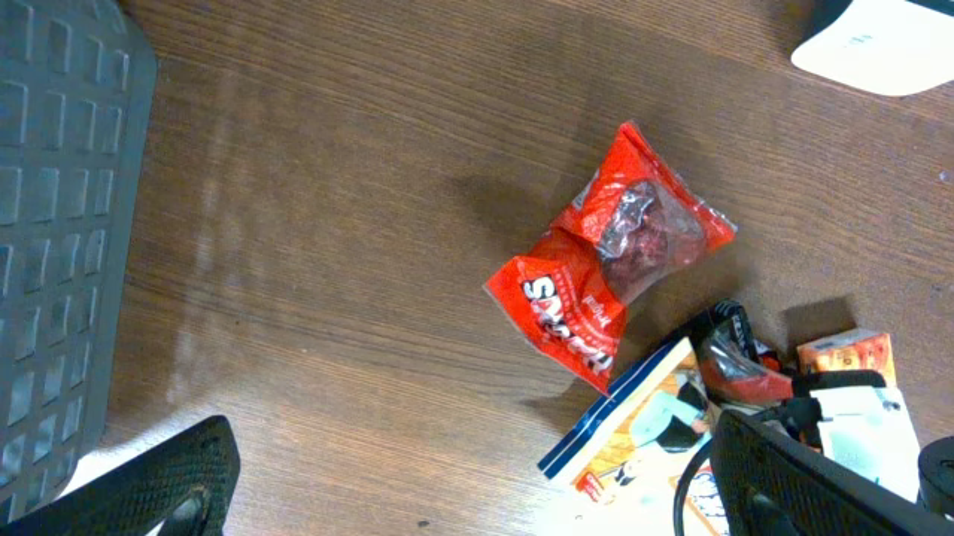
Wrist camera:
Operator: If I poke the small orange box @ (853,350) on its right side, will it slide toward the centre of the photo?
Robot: yes
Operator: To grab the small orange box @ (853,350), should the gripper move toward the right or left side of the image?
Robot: right
